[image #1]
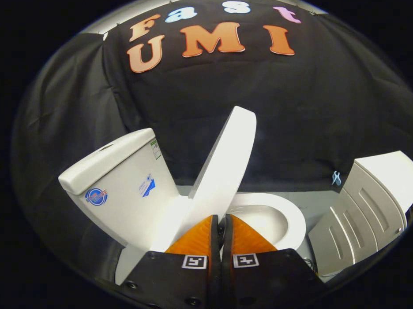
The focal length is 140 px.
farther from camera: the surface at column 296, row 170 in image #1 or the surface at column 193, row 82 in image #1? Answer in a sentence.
The farther one is the surface at column 296, row 170 in image #1.
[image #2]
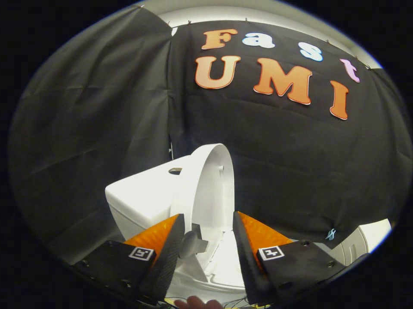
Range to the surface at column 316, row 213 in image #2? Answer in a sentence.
I'd say 78.6 cm.
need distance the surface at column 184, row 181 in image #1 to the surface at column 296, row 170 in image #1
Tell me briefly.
Just about 106.0 cm.
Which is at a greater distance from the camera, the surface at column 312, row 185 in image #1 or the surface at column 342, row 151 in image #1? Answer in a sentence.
The farther one is the surface at column 312, row 185 in image #1.
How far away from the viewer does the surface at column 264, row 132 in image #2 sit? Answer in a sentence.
That's 88.3 cm.
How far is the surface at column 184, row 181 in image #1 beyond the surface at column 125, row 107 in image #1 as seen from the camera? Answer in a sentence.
The surface at column 184, row 181 in image #1 sits 38.3 cm further back.
